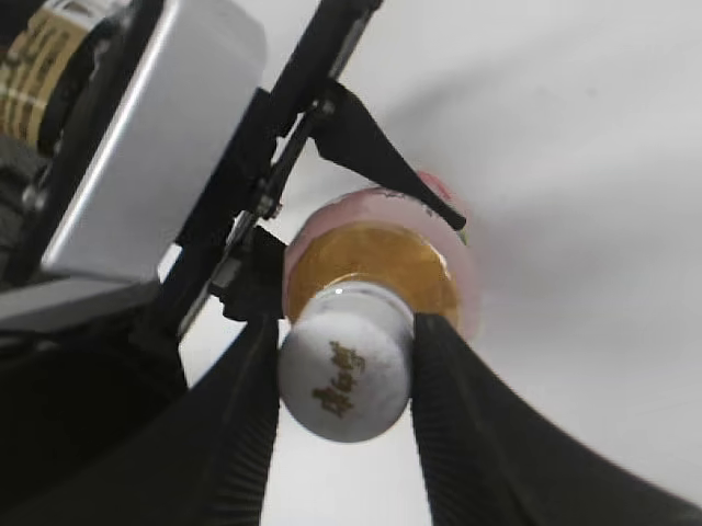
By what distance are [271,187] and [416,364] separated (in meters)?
0.102

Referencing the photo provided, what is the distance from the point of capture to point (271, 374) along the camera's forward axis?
0.105 meters

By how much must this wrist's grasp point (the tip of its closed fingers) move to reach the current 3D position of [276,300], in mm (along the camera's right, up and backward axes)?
(-30, 2, -95)

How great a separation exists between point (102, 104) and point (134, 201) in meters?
0.021

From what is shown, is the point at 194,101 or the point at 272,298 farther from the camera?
the point at 272,298

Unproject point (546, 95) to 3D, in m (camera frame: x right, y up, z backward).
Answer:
(0.116, 0.089, -0.327)

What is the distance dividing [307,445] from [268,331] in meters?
0.250

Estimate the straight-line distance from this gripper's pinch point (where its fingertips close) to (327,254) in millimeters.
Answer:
49

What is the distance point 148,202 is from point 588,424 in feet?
0.925

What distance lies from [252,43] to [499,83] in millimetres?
244

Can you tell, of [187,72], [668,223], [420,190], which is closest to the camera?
[187,72]

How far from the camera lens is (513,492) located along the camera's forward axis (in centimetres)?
6.0

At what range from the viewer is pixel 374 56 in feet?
1.154

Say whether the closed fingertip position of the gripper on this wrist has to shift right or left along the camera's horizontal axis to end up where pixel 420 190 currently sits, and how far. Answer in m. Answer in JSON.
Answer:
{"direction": "right", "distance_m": 0.027}

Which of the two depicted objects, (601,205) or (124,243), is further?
(601,205)

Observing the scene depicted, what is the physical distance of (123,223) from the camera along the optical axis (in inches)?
4.80

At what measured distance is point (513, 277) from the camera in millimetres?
323

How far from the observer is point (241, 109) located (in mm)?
125

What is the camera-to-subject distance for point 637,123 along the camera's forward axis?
1.035ft

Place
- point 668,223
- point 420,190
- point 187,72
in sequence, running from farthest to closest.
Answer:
point 668,223, point 420,190, point 187,72

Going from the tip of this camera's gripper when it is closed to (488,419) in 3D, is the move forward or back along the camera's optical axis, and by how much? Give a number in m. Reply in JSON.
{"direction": "back", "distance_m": 0.043}

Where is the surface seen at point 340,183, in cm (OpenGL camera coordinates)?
(-0.8, 3.9, -34.7)

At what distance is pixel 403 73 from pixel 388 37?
0.086 feet

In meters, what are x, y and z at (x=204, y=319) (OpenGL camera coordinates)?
(-0.098, -0.050, -0.355)

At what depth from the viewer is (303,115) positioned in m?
0.200

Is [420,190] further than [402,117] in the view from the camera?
No

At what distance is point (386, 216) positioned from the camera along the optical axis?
0.551 feet
